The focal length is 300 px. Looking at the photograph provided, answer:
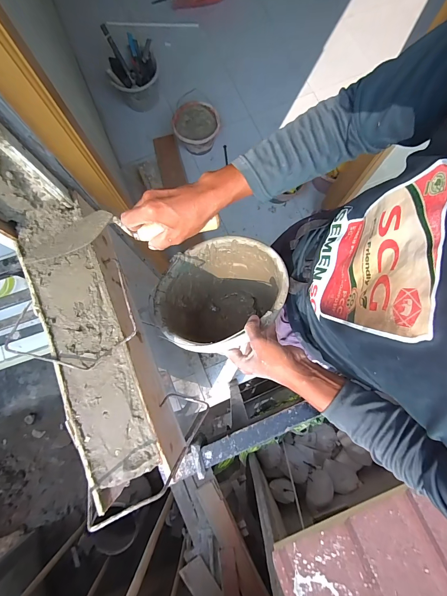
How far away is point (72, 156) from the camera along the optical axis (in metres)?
0.483

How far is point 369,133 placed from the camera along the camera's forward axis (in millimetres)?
357

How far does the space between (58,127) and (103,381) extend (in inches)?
14.87

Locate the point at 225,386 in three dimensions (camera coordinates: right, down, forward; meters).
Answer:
(0.012, 0.434, 1.454)

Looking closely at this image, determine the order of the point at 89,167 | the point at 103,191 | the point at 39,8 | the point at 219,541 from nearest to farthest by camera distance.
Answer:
1. the point at 89,167
2. the point at 103,191
3. the point at 39,8
4. the point at 219,541

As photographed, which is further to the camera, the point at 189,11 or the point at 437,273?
the point at 189,11

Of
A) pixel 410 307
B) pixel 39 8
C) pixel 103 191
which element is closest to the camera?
pixel 410 307

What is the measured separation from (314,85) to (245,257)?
1530 millimetres

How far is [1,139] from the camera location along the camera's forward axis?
0.348 metres

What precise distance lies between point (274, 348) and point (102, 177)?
0.437 metres

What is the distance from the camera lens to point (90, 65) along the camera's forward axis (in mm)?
1553

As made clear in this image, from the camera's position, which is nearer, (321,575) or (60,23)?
(321,575)

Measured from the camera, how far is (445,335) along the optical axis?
0.200m

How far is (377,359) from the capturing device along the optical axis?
0.908 ft

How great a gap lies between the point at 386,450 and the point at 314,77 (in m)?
1.847

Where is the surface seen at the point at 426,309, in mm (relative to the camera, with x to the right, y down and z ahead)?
(147, 9, 215)

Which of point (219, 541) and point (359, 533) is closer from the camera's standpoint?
point (359, 533)

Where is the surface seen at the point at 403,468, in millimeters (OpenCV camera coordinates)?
(226, 214, 373)

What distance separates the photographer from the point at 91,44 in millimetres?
1537

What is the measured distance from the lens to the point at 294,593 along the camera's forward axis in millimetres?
1075

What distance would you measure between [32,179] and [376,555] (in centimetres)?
157.5

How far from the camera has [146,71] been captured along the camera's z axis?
1.578 meters

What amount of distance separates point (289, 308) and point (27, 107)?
1.638 feet
